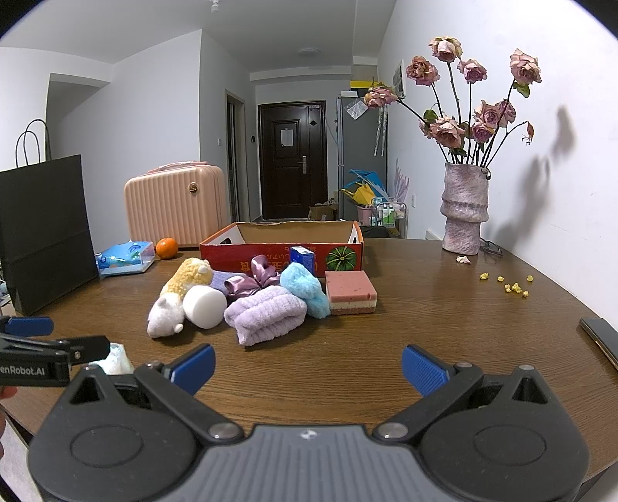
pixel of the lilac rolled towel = 266,316
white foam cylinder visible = Yes
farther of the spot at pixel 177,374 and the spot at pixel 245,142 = spot at pixel 245,142
